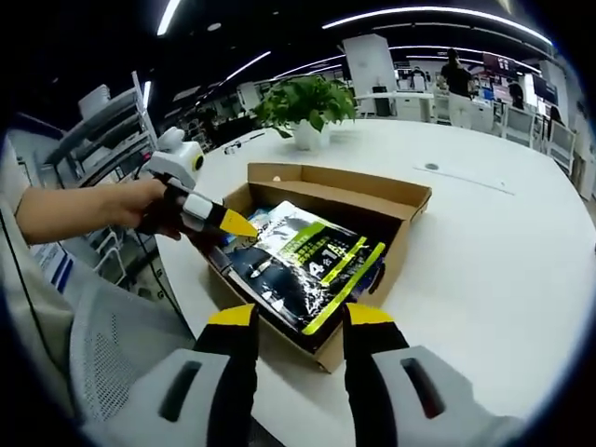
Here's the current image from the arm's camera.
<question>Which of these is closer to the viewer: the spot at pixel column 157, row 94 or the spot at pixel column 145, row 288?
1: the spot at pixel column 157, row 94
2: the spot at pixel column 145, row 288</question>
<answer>2</answer>
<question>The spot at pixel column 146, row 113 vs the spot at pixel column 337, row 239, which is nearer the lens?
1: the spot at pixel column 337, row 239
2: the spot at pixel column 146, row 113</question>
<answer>1</answer>
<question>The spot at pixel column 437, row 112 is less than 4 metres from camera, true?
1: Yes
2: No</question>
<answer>1</answer>
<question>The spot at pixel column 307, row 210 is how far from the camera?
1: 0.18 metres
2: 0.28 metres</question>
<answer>2</answer>
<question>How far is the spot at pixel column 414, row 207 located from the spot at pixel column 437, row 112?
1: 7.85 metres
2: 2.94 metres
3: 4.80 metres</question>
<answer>2</answer>
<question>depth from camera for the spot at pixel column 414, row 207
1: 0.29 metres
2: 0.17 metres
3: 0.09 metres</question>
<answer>1</answer>
